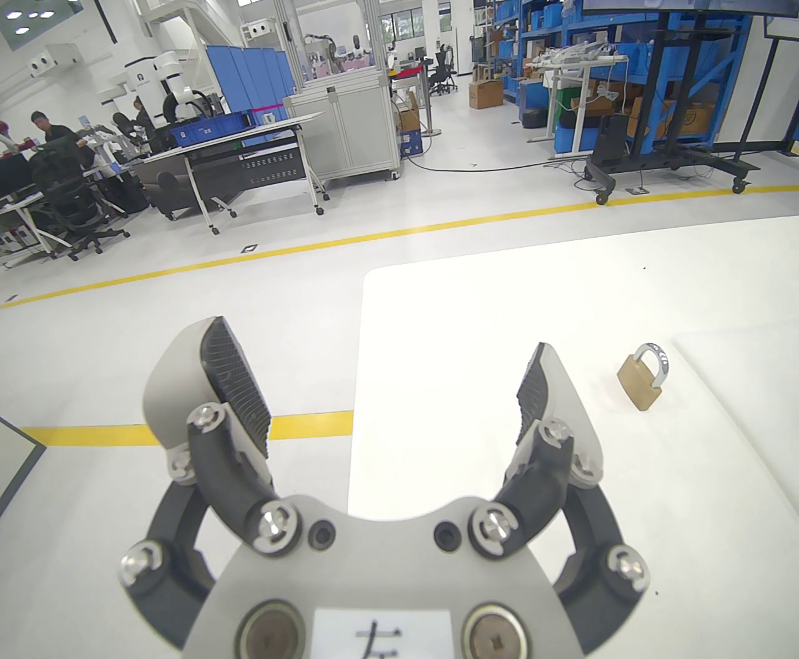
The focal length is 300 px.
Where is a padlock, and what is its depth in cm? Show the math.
Pixel: (642, 376)
Opposite edges: (626, 393), (667, 357)
Size in the image = sqrt((667 - 626)^2 + (393 - 357)^2) = 55 px
True size ≈ 5.1 cm
Depth = focal length * true size / size in the image = 300 * 5.1 / 55 = 27.8 cm
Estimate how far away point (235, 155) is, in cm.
241.9
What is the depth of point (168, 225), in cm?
315.0
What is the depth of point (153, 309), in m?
1.939
